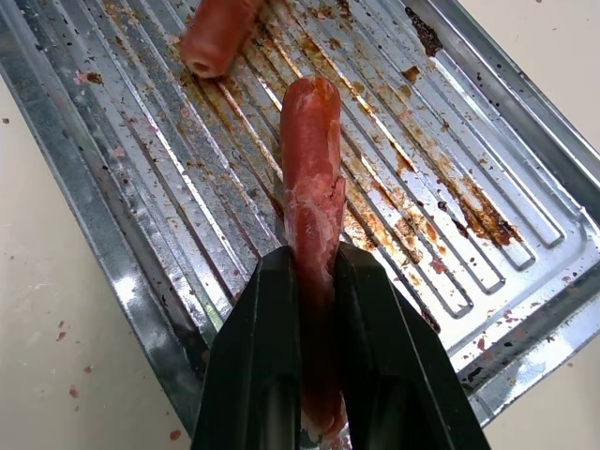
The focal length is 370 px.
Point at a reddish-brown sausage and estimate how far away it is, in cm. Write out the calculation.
Location: (219, 28)
Edges: (193, 19), (241, 43)
Span in the image = √((241 − 193)² + (43 − 19)²) = 54 px
True span ≈ 1.8 cm
Depth = focal length × true span ÷ span in the image = 370 × 1.8 ÷ 54 = 12.3 cm
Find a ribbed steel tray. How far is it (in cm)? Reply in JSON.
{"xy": [473, 187], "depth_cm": 13.1}
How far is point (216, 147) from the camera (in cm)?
12.5
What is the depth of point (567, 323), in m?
0.12
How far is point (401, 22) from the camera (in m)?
0.15
